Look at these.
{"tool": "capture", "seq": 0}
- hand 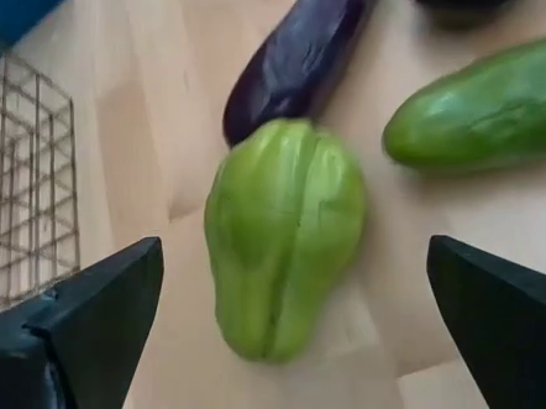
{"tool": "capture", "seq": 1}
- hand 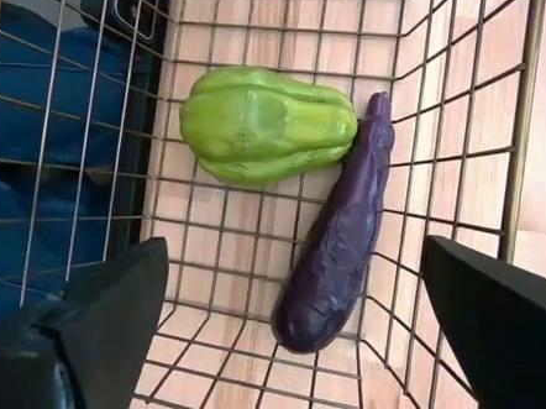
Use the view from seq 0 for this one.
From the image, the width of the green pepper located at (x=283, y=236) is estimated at 0.067 m.
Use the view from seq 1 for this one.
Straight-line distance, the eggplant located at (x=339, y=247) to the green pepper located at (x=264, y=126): 0.080 m.
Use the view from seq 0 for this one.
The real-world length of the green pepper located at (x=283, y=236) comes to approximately 0.096 m.
